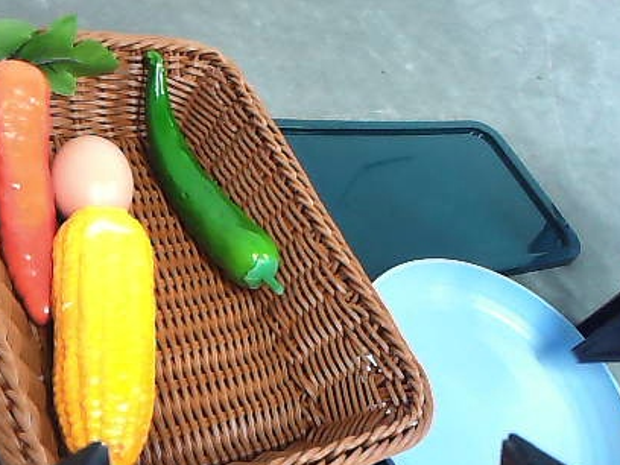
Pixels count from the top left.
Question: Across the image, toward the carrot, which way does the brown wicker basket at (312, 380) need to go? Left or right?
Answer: left

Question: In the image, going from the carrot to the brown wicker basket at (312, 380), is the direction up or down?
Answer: down

